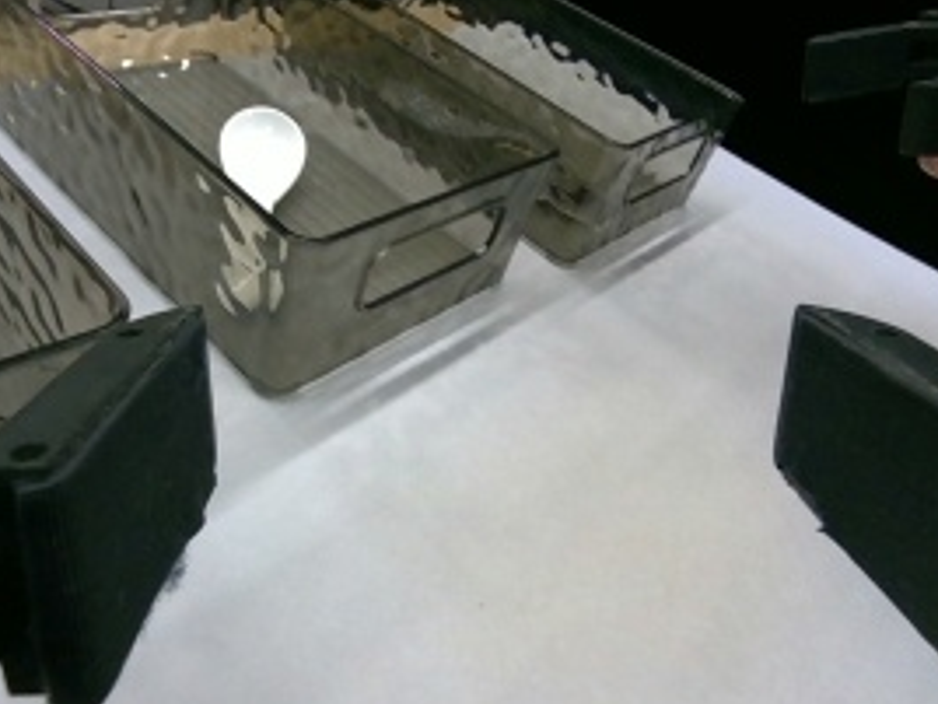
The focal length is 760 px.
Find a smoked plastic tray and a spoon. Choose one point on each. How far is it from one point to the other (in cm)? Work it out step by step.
Smoked plastic tray: at (141, 71), depth ≈ 44.6 cm
Spoon: at (264, 148), depth ≈ 38.1 cm
Gap across the image ≈ 10.5 cm
Depth gap = 44.6 − 38.1 = 6.5 cm
Total distance = √(gap across the image² + depth gap²) = √(10.5² + 6.5²) = 12.3 cm
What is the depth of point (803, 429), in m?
0.10
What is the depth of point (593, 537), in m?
0.28
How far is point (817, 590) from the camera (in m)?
0.29
